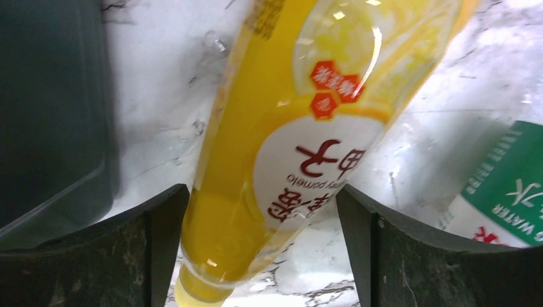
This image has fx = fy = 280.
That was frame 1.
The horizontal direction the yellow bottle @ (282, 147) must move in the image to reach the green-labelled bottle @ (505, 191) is right.
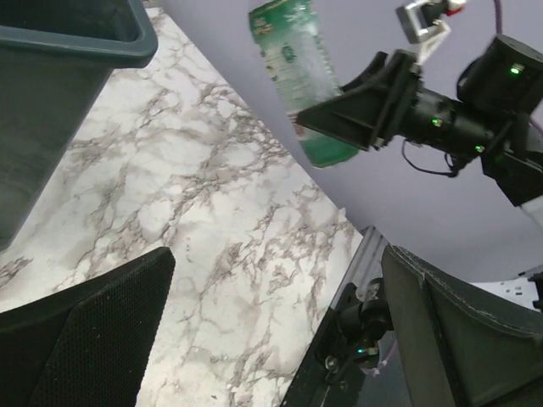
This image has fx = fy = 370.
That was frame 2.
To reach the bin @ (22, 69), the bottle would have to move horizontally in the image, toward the left.
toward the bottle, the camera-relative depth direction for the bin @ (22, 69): farther
